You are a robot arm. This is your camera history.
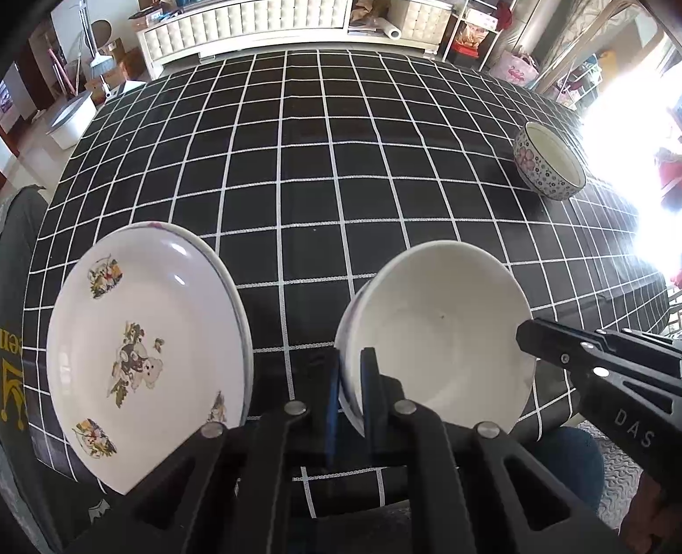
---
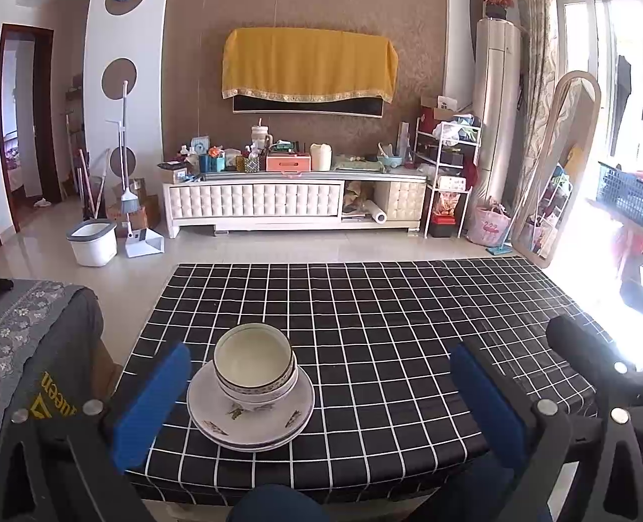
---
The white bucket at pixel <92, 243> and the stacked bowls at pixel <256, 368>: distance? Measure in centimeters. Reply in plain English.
approx 161.2 cm
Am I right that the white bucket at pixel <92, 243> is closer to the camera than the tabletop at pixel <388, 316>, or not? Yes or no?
no
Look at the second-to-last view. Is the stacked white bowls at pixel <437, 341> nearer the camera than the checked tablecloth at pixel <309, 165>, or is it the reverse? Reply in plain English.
Closer: the stacked white bowls
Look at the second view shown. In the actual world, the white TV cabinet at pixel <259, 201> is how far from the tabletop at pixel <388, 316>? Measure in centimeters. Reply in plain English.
approx 141.5 cm
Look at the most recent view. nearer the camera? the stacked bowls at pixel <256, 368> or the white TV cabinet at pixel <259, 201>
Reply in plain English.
Should be the stacked bowls.
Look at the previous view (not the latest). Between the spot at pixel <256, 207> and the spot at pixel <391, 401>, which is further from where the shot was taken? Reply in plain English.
The spot at pixel <256, 207> is farther.
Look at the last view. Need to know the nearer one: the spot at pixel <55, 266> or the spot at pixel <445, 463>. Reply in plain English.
The spot at pixel <445, 463> is nearer the lens.
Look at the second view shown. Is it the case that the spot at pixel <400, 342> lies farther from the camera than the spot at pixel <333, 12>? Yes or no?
no
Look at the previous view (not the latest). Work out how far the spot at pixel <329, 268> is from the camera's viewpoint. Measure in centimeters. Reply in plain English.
20.0 cm, roughly.
